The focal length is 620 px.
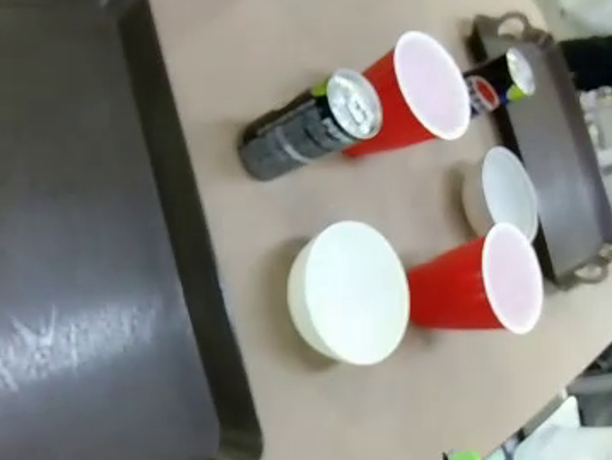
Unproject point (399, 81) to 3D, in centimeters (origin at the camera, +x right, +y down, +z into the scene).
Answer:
(7.9, -12.4, 50.6)

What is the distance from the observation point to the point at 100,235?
42.0 centimetres

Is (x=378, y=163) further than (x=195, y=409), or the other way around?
(x=378, y=163)

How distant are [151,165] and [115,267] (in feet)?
0.28

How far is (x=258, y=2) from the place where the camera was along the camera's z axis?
0.58 metres

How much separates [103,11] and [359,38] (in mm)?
305

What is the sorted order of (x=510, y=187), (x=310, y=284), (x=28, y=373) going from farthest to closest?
(x=510, y=187)
(x=310, y=284)
(x=28, y=373)

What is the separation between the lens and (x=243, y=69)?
0.55 meters

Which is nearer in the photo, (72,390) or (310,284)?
(72,390)

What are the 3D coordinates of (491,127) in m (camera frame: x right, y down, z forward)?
(0.251, -0.138, 0.806)

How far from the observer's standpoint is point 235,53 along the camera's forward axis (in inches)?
21.61

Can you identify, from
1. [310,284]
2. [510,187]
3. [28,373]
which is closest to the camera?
[28,373]

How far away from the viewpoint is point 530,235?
0.76m

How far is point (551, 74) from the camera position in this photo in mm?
961

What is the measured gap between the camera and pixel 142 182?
45.4 centimetres

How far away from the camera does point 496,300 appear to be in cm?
53.0

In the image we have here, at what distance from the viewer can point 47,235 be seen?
0.39m

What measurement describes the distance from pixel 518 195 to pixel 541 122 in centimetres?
19.9

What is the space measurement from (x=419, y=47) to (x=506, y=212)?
0.934ft

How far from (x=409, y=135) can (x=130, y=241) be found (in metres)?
0.26

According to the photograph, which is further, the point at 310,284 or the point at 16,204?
the point at 310,284

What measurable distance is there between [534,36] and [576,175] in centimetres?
23.2

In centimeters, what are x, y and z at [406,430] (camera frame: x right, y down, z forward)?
(10.0, 19.3, 57.8)
